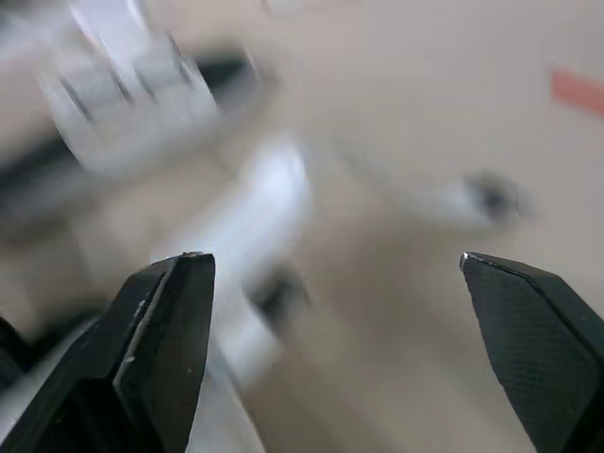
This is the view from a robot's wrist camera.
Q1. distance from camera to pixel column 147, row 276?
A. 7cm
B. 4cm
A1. A.

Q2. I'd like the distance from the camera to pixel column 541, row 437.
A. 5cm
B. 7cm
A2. B.

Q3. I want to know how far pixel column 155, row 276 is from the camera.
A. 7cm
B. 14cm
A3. A.

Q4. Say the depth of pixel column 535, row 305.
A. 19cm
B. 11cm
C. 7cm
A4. C.

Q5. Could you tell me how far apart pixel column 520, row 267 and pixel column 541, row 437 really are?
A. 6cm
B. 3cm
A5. B.

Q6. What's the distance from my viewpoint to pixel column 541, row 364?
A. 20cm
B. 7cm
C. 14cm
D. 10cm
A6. B.

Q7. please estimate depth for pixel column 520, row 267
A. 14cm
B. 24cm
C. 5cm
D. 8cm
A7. D.

